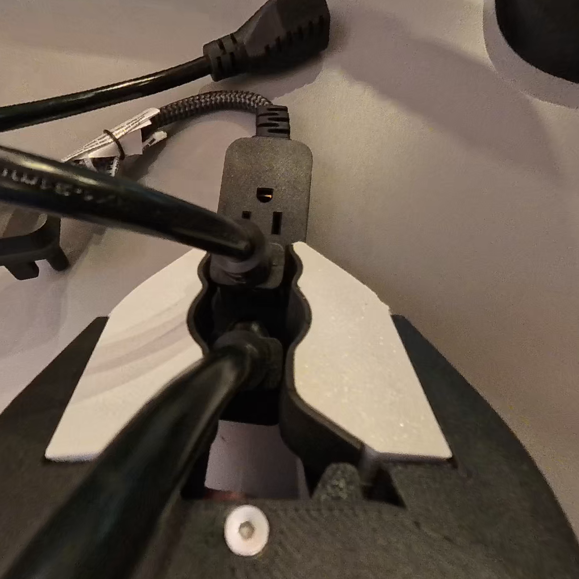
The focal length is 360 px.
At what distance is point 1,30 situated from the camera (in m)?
0.189

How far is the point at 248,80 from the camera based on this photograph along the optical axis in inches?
7.46

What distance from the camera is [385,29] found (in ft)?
0.658

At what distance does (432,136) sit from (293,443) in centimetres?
17.1

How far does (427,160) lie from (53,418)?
0.186m

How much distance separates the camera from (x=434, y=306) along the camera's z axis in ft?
0.553

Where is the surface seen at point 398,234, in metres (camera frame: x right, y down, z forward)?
(0.050, -0.026, 0.175)

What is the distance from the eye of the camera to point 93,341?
80mm

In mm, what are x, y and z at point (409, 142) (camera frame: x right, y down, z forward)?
(58, -74, 186)

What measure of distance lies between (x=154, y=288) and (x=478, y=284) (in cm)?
14.2

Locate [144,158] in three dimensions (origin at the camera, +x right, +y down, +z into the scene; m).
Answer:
(-0.076, -0.068, 0.177)

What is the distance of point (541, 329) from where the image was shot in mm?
169

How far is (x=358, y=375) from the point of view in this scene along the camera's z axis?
7.9 centimetres

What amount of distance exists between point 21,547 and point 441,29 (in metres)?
0.264

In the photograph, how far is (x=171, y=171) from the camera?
0.578 ft

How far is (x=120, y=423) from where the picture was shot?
64 millimetres
